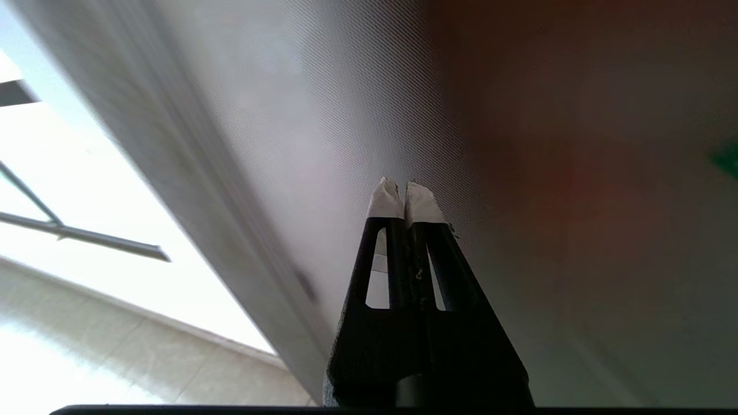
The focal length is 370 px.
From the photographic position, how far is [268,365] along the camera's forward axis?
158.1cm

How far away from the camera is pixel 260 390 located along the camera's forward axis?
1.51m

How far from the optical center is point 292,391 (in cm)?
146.1

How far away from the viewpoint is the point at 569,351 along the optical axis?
1.388ft
